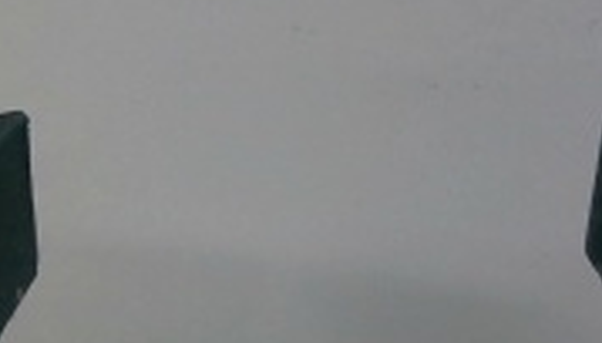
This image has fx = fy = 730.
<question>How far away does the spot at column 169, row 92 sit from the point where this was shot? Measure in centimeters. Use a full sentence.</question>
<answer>Relative to the camera, the spot at column 169, row 92 sits at a depth of 23.4 cm.</answer>
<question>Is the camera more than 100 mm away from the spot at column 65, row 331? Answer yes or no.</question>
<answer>yes</answer>
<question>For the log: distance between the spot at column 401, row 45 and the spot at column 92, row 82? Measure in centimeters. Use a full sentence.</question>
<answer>The spot at column 92, row 82 lies at a distance from the spot at column 401, row 45 of about 10.3 cm.</answer>
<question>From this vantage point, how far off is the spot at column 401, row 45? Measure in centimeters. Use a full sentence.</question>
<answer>Seen from the camera, the spot at column 401, row 45 lies at a depth of 23.9 cm.</answer>
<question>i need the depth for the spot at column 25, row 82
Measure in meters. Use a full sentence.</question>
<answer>The spot at column 25, row 82 has a depth from the camera of 0.242 m.</answer>
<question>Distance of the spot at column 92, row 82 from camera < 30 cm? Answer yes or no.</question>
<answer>yes</answer>
